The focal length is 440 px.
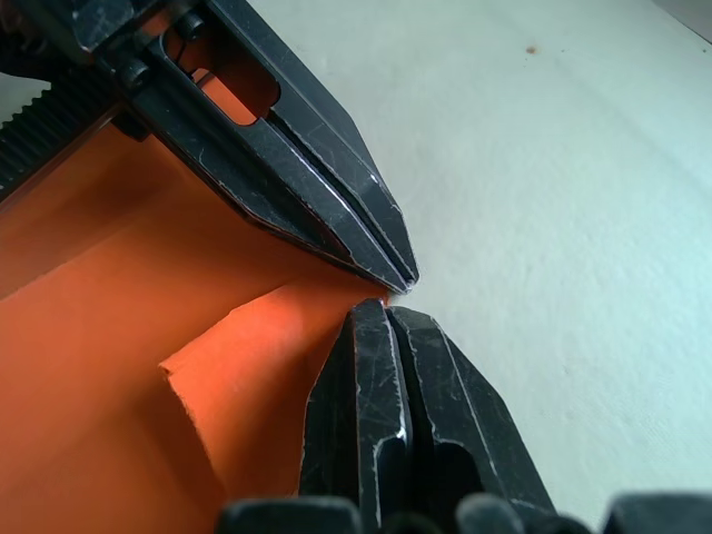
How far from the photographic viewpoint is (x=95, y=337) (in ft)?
0.333

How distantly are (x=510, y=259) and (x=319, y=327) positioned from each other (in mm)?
52

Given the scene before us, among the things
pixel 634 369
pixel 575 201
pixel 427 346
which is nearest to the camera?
pixel 427 346

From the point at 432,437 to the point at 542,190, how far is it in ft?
0.295

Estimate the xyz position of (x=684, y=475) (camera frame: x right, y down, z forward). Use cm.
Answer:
(6.8, 4.4, 9.0)

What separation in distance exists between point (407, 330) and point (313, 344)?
0.027 meters

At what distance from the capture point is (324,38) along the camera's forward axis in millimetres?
148

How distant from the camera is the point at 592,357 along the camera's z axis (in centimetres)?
10.1

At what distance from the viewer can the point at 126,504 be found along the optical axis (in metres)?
0.084

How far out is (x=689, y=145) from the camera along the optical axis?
0.441ft

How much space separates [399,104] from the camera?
0.447ft

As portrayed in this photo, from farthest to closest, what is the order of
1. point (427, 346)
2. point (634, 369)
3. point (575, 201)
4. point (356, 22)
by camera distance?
point (356, 22) → point (575, 201) → point (634, 369) → point (427, 346)

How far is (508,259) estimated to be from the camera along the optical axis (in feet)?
0.372

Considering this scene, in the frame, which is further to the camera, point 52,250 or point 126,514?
point 52,250

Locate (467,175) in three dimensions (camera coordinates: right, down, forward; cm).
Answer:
(3.2, -2.5, 12.5)

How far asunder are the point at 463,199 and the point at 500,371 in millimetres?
48

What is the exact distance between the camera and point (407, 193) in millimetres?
121

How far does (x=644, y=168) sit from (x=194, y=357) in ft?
0.444

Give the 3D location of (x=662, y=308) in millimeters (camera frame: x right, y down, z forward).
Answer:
(77, 11, 108)

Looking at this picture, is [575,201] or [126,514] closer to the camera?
[126,514]

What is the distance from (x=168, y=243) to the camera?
11.1cm

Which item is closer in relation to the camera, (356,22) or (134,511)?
(134,511)

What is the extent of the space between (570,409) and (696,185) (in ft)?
0.274
